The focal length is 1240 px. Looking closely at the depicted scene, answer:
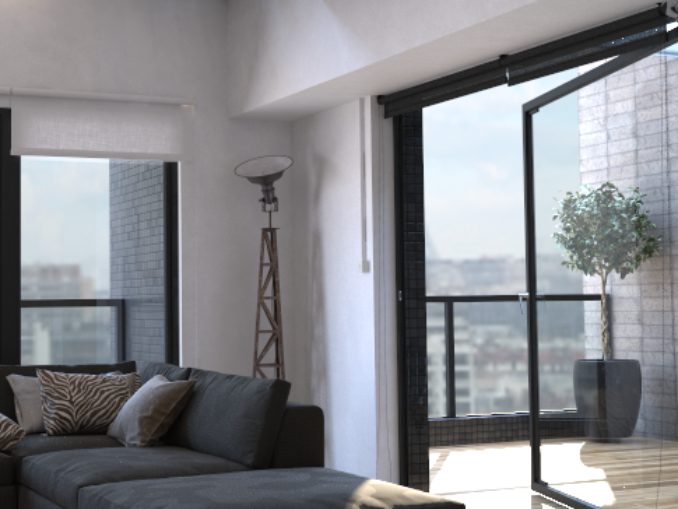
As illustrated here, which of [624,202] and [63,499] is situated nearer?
[63,499]

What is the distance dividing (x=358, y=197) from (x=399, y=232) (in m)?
0.30

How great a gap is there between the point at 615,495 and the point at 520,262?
3929 cm

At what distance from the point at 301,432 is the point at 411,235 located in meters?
1.92

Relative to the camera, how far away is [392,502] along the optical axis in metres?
3.89

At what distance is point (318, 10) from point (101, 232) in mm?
1797

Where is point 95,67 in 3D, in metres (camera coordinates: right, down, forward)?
(-1.34, -1.03, 6.77)

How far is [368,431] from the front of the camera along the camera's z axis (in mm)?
6407

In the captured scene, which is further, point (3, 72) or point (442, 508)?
point (3, 72)

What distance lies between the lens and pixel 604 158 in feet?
18.4

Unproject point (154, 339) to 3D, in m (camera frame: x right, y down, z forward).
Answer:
(-1.04, 0.47, 6.94)

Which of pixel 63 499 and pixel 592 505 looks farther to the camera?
pixel 592 505

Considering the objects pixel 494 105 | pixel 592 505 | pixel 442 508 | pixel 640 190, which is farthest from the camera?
pixel 494 105

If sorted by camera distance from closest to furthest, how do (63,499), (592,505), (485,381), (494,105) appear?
(63,499) < (592,505) < (485,381) < (494,105)

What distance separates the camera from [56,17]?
21.9ft

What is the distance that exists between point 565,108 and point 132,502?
3164mm

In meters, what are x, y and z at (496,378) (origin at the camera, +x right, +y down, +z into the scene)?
(1.16, 0.91, 9.19)

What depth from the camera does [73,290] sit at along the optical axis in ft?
22.1

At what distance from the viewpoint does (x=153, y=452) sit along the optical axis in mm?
5086

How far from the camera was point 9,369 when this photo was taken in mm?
6031

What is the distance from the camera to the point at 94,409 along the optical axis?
5.77m

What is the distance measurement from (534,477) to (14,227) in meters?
3.06

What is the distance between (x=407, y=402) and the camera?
6.43 meters
